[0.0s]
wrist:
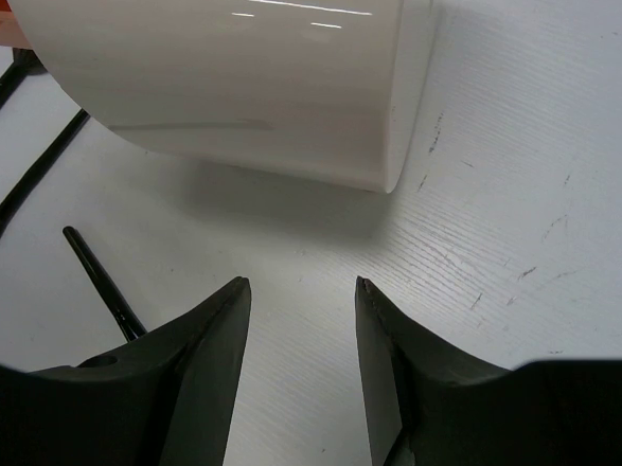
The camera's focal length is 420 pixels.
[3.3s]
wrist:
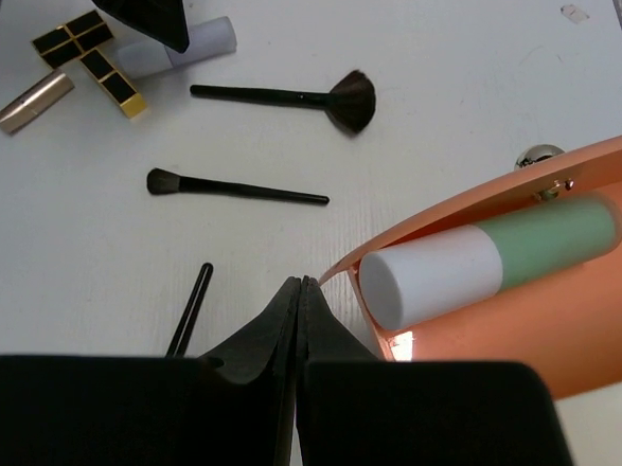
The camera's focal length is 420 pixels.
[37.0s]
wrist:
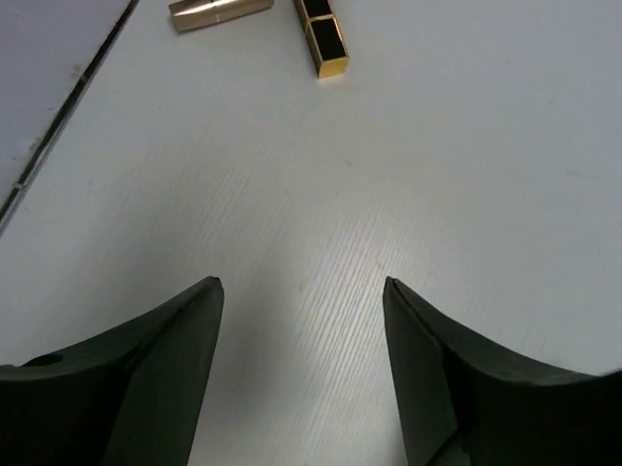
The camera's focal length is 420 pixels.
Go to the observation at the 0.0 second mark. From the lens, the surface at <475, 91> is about 34.6 centimeters away.
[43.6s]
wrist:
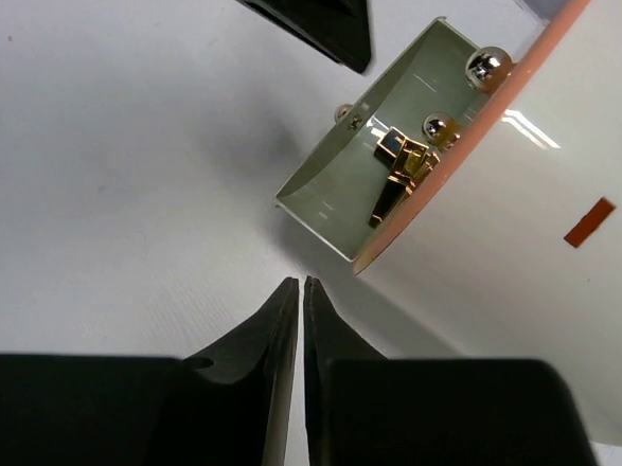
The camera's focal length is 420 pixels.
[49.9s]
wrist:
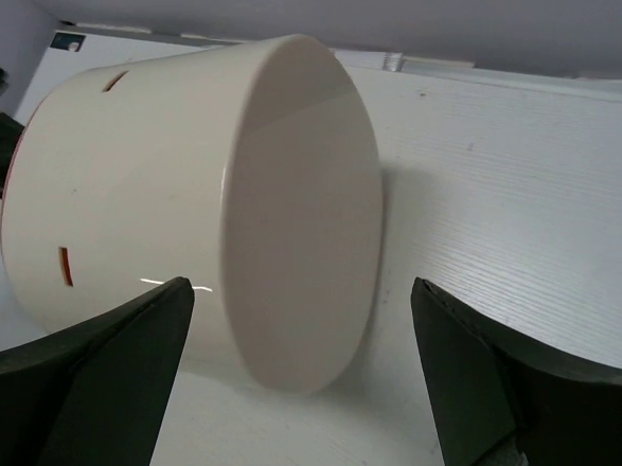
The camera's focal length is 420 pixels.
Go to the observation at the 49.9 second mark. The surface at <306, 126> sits 24.5 centimeters from the camera.
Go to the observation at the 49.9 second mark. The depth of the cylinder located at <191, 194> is 19.1 centimeters.
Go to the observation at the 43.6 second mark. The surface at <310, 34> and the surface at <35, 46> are 37.9 centimeters apart.
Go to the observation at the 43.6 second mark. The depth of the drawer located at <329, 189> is 39.5 centimeters.
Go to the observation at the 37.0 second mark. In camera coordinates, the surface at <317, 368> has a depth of 29.9 centimeters.
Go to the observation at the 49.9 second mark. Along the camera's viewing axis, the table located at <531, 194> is 35.7 centimeters out.
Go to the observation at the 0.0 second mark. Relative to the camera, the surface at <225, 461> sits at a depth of 33.0 centimeters.
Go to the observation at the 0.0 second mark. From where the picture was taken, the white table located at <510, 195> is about 32.3 centimeters away.
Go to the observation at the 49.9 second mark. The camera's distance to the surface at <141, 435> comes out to 10.8 centimeters.
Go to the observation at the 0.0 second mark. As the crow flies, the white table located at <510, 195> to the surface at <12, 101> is 51.4 centimeters.
